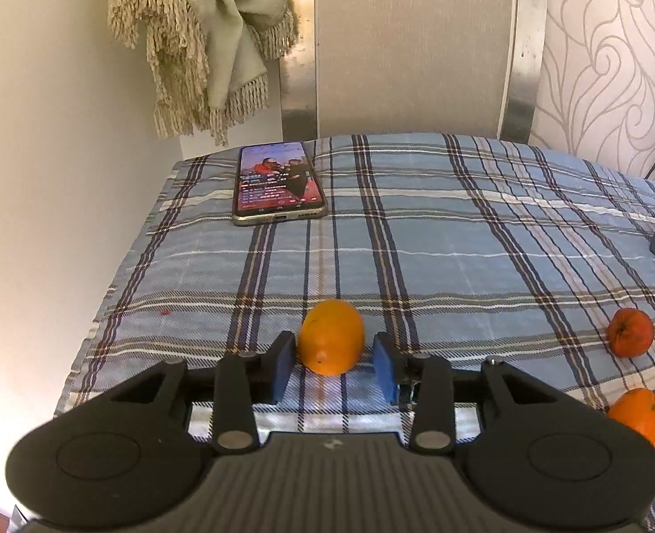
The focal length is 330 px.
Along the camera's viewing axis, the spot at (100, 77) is 24 cm out.
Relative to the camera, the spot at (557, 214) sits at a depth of 28 cm.
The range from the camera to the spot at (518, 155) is 35 cm.
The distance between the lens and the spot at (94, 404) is 6 cm.
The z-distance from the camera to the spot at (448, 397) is 8 cm.
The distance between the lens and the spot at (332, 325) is 14 cm.
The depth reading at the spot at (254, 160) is 34 cm.
